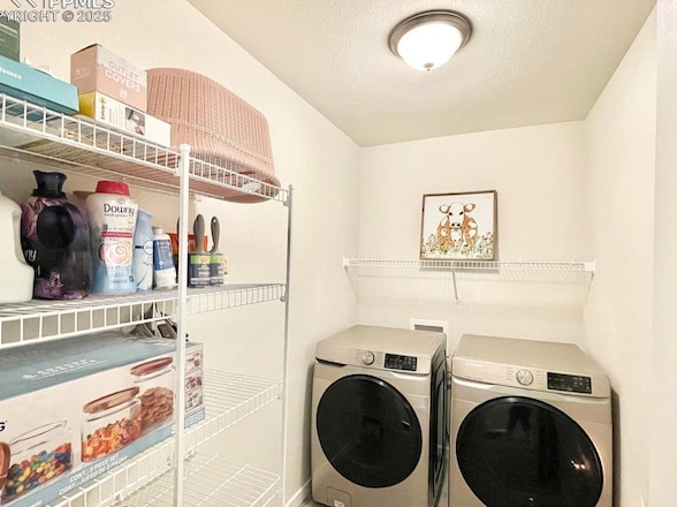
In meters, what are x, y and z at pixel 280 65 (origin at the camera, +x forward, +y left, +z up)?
(1.64, 0.27, 0.88)

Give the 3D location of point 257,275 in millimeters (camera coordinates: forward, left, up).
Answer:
(1597, 372, -104)

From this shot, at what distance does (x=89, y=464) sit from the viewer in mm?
668

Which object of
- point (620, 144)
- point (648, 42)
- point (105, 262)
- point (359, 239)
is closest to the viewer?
point (105, 262)

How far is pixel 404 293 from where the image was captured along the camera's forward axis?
260cm

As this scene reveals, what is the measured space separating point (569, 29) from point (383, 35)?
27.8 inches

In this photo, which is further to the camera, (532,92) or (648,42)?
(532,92)

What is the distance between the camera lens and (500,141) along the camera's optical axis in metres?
2.39

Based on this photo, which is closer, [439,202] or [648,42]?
[648,42]

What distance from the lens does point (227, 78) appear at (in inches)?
56.4

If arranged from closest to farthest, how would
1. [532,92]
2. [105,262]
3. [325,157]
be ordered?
[105,262]
[532,92]
[325,157]

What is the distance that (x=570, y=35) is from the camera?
1380mm

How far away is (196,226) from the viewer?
3.46 ft

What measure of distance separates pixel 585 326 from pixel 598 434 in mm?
777

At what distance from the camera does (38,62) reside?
86cm

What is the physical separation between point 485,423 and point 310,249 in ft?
4.12

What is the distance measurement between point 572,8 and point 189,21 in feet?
4.46

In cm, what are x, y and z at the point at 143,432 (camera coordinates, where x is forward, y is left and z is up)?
(78, 44, -40)

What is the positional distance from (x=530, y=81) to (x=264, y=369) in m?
1.91

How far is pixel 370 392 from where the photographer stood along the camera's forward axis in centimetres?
180

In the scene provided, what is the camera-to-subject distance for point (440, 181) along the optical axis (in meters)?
2.54

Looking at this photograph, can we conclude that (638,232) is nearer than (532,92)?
Yes

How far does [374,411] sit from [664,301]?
143 centimetres
